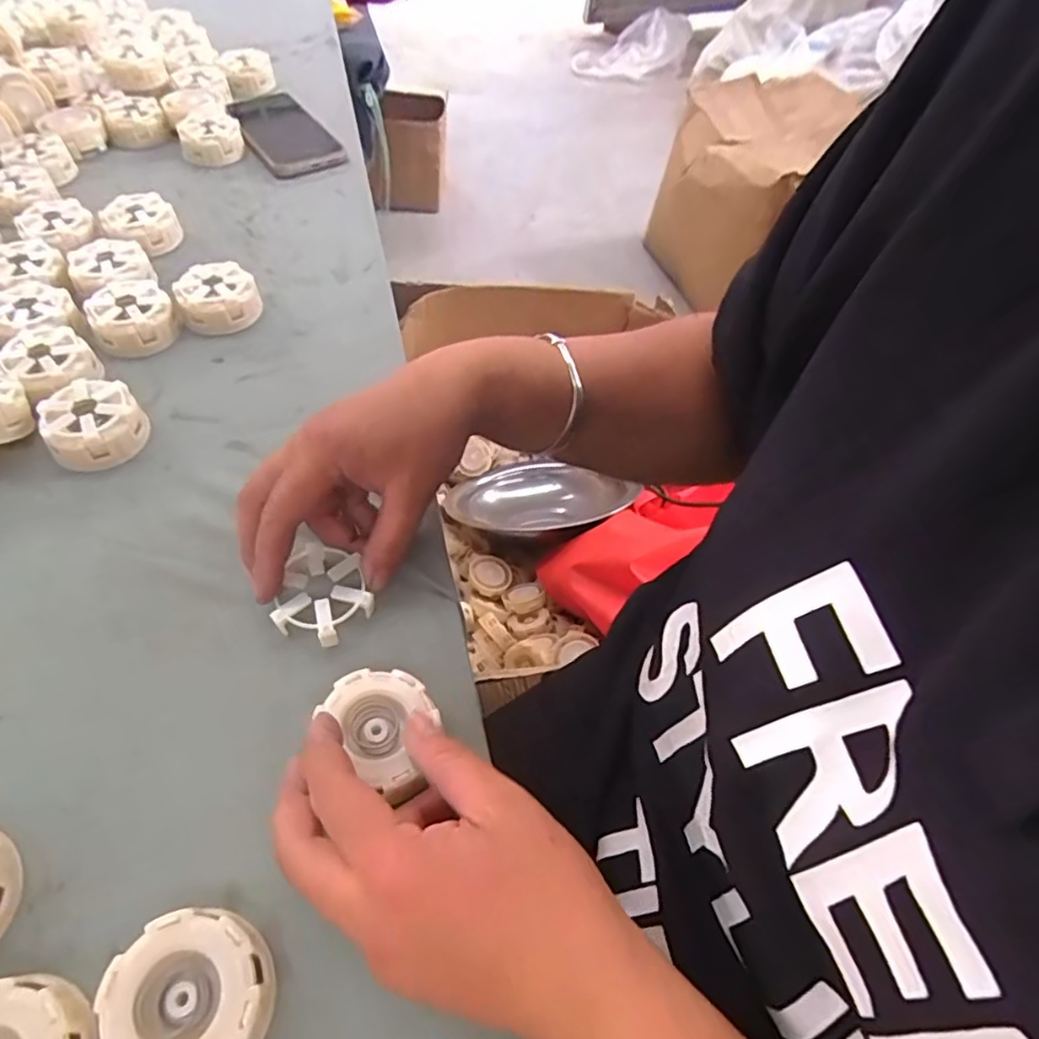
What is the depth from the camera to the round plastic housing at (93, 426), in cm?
40.6
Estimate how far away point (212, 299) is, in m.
0.472
